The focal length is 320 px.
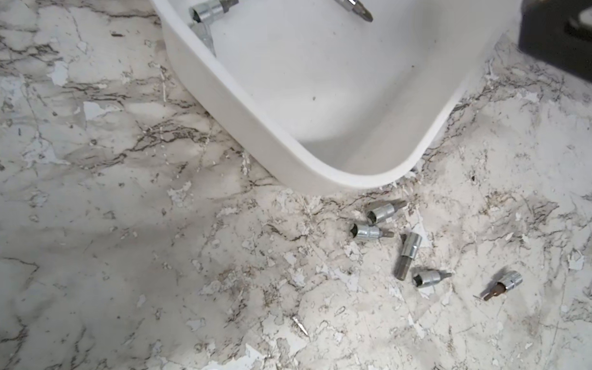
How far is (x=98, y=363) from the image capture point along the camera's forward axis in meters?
0.153

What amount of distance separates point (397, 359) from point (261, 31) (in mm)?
228

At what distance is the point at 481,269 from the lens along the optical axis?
0.828 feet

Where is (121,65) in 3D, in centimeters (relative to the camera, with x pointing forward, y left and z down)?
(19.5, 9.9, -6.1)

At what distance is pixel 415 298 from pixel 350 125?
127 millimetres

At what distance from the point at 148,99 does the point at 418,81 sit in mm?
203

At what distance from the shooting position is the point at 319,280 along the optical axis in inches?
8.00

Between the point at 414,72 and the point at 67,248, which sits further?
the point at 414,72

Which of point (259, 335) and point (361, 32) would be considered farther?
point (361, 32)

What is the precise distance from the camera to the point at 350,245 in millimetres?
217

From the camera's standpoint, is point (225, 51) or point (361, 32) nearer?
point (225, 51)

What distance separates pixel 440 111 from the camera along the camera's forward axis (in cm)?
18.1

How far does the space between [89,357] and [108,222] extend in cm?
6.4

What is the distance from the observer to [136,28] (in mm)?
203

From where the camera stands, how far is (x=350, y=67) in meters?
0.250

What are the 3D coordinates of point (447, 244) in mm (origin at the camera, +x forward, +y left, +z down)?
(246, -120, 45)

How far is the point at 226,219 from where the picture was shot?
0.193 metres

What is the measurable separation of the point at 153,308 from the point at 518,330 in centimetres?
27.9

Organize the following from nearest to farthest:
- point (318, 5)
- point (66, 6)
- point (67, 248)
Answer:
point (67, 248)
point (66, 6)
point (318, 5)

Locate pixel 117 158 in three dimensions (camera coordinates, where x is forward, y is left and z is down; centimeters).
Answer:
(18.1, 9.7, -1.2)

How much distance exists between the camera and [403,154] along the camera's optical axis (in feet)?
0.568

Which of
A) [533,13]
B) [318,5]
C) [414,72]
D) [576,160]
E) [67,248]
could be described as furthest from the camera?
[576,160]

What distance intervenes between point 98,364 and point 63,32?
16.6 centimetres
